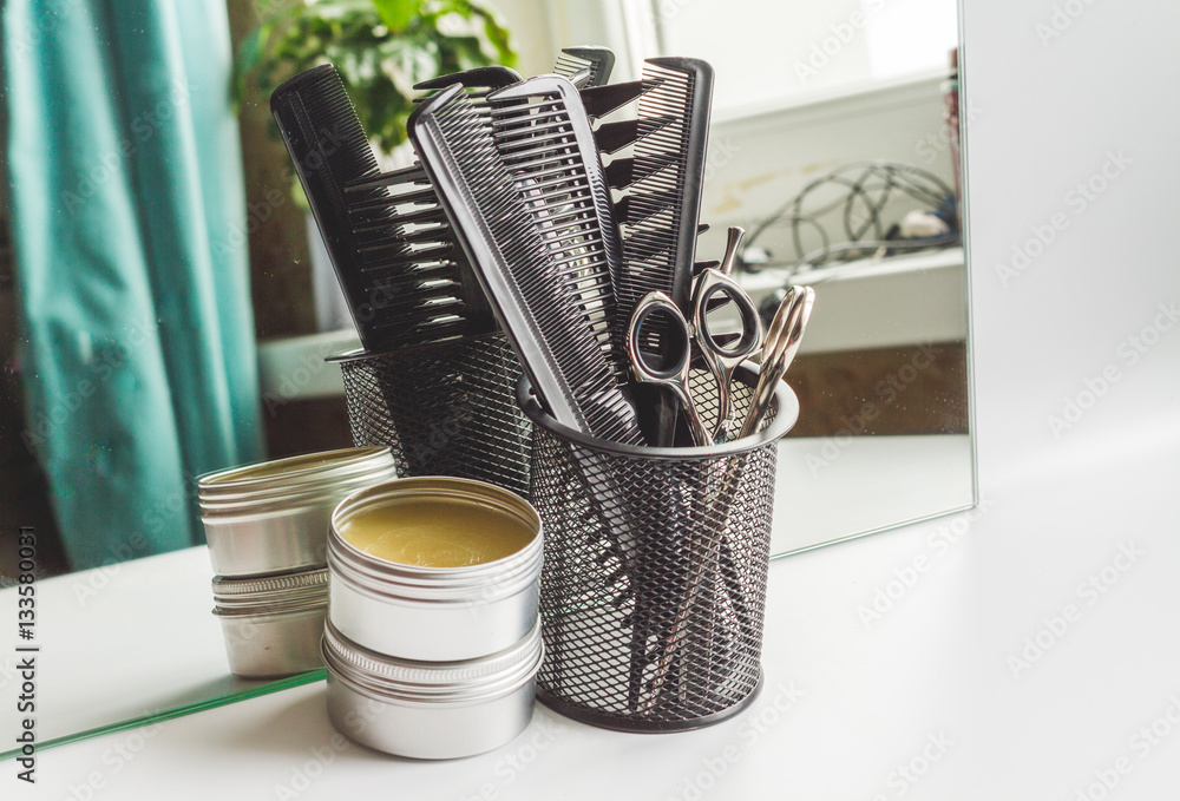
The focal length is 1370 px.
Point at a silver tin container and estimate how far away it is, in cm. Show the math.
Location: (430, 698)
Edges: (328, 696), (531, 698)
Size in pixels = √((531 − 328)² + (698 − 696)²) = 203 px
True size ≈ 6.3 cm
Depth = focal length × true size ÷ size in pixels = 1370 × 6.3 ÷ 203 = 42.5 cm
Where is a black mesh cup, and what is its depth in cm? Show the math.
Location: (655, 568)
Edges: (634, 730), (697, 373)
Size in pixels = √((697 − 634)² + (730 − 373)²) = 363 px
True size ≈ 11.7 cm
Depth = focal length × true size ÷ size in pixels = 1370 × 11.7 ÷ 363 = 44.2 cm
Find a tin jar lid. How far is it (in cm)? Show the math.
Location: (432, 673)
Edges: (326, 663), (536, 673)
Size in pixels = √((536 − 326)² + (673 − 663)²) = 210 px
True size ≈ 6.5 cm
Depth = focal length × true size ÷ size in pixels = 1370 × 6.5 ÷ 210 = 42.4 cm
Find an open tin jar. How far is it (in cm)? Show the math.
Location: (434, 569)
Edges: (328, 569), (538, 569)
Size in pixels = 538 − 328 = 210 px
True size ≈ 6.5 cm
Depth = focal length × true size ÷ size in pixels = 1370 × 6.5 ÷ 210 = 42.4 cm
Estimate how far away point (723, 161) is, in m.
0.573
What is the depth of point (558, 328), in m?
0.428
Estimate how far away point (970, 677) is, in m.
0.474
